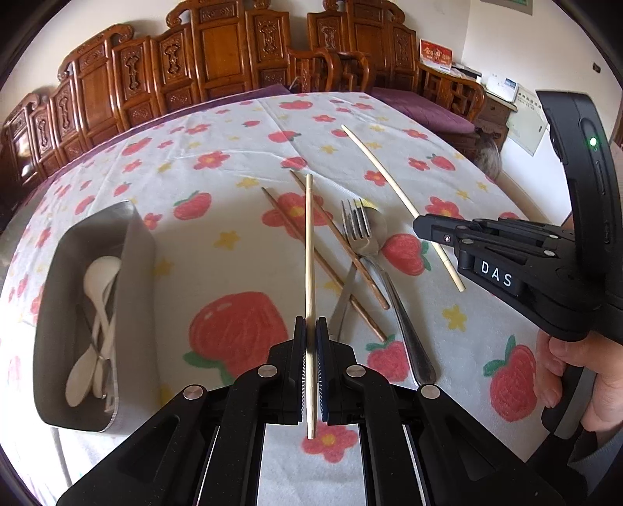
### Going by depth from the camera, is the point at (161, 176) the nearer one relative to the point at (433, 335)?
No.

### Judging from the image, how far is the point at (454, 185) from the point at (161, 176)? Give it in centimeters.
Roughly 44.1 cm.

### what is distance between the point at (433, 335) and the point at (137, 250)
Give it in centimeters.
Roughly 25.9 cm.

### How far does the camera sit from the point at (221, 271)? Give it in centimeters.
Roughly 20.0 cm.

